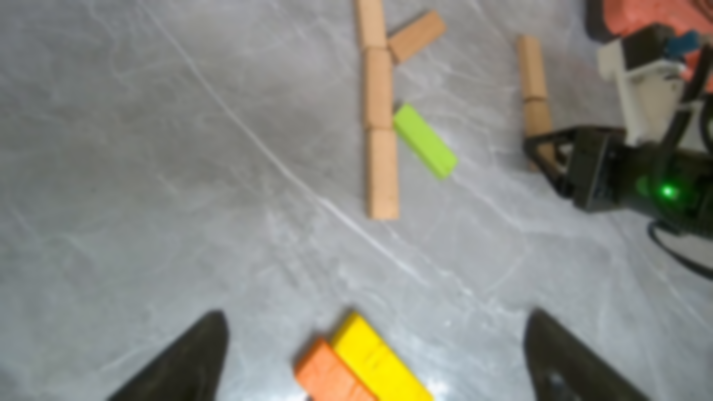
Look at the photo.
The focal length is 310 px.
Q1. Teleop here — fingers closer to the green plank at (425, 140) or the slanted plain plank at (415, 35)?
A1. the green plank

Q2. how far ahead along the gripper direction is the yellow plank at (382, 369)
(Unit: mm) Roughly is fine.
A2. approximately 77 mm

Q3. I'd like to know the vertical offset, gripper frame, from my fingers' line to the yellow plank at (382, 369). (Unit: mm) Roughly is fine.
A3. down by 153 mm

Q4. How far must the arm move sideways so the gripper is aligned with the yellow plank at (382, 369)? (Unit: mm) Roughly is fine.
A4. right by 7 mm

